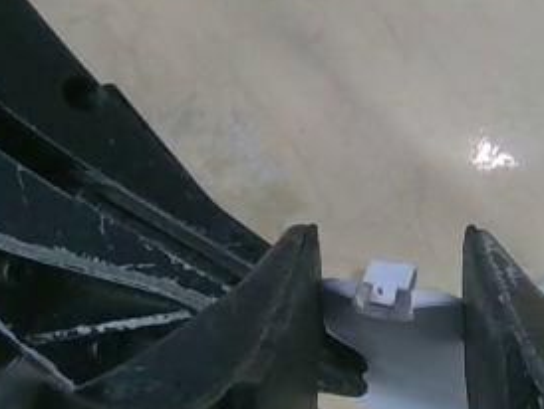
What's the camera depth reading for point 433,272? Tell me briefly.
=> Around 38.6 centimetres.
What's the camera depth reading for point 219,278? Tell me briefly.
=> Around 15.6 centimetres.
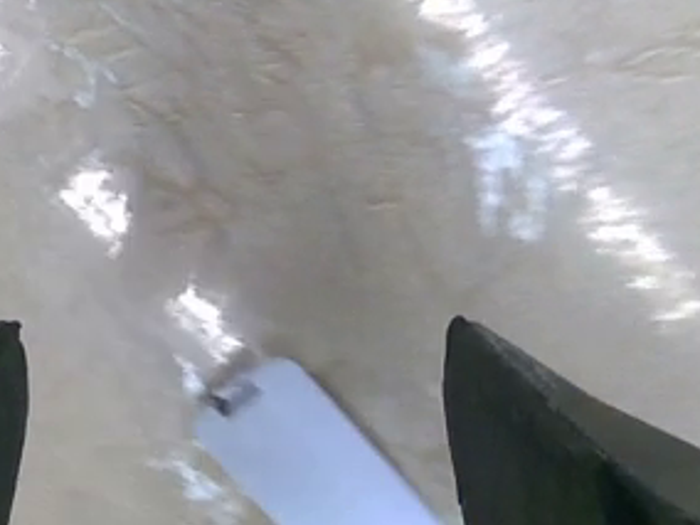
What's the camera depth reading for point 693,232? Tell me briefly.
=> Around 20.0 centimetres.
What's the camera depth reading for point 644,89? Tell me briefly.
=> Around 19.2 centimetres.
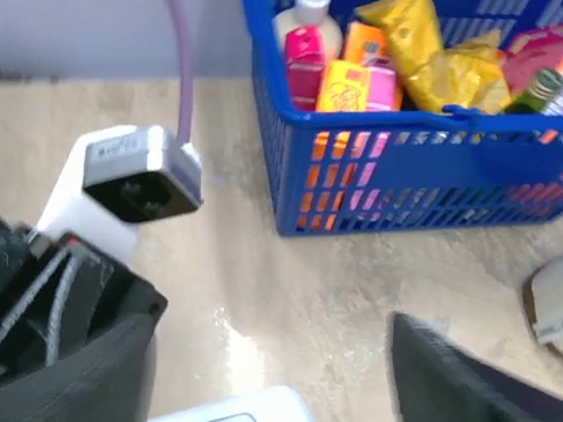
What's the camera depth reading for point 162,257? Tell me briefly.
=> Around 52.1 centimetres.
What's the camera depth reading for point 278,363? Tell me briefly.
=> Around 47.7 centimetres.
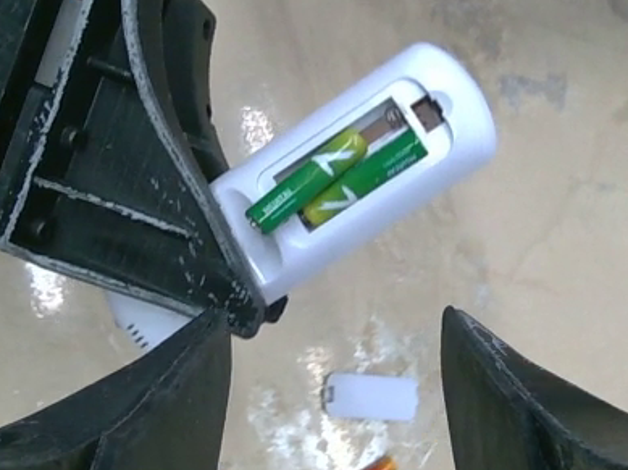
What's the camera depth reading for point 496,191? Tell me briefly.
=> Around 45.1 centimetres.
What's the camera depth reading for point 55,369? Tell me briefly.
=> Around 38.7 centimetres.
